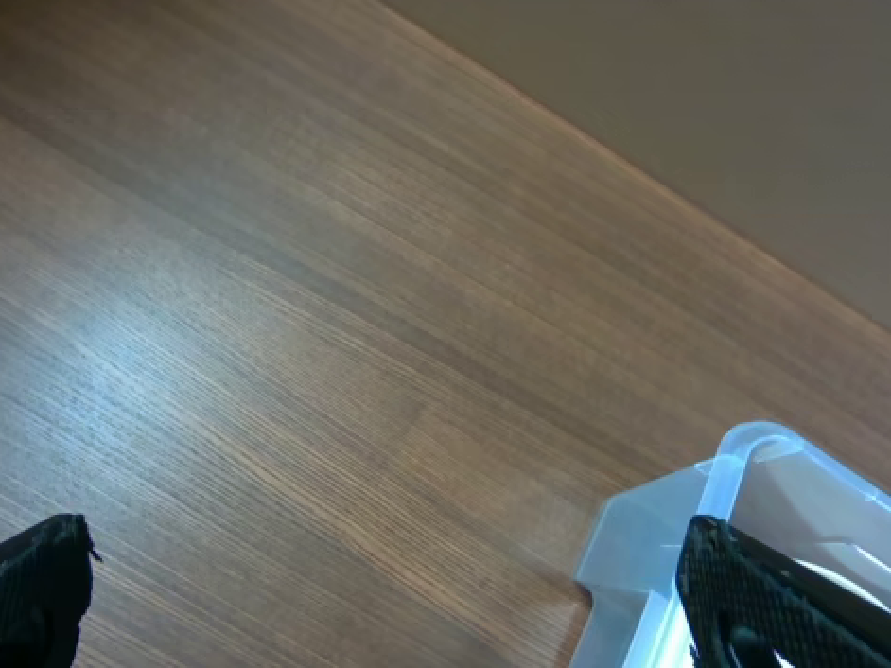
From the tips of the fingers, how far is it to the container at (x=772, y=485)? 11.3 inches
